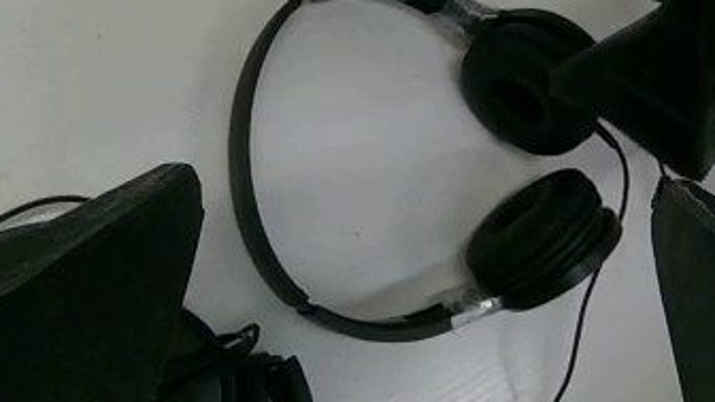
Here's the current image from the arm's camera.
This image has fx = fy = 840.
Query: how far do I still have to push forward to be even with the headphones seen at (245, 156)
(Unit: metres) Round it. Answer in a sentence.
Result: For the fingertips to be even with the headphones seen at (245, 156), the arm must advance 0.11 meters.
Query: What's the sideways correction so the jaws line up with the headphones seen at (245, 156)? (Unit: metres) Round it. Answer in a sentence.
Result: To line the gripper up with the headphones seen at (245, 156), it needs to move 0.08 meters to the left.
